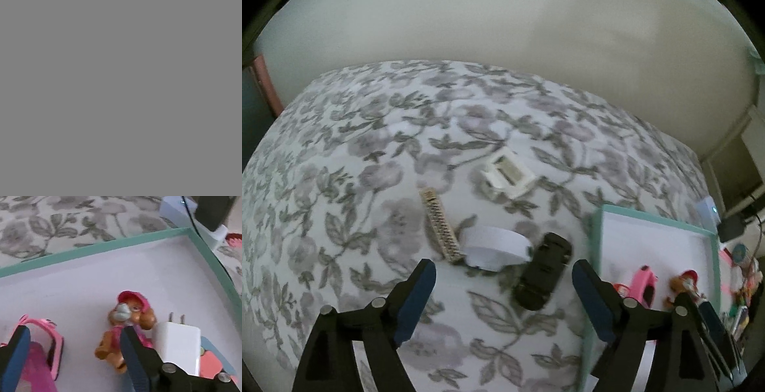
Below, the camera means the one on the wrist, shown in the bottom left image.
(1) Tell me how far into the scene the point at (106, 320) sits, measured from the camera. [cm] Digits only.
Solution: 20.3
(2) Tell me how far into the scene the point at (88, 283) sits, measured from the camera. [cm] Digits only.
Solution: 22.3
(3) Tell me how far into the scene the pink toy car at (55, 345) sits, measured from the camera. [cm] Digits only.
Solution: 16.7
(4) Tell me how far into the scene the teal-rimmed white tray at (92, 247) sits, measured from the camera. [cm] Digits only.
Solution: 21.9
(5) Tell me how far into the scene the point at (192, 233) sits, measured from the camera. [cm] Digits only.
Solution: 25.0
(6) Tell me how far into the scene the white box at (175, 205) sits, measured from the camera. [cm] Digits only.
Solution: 28.3
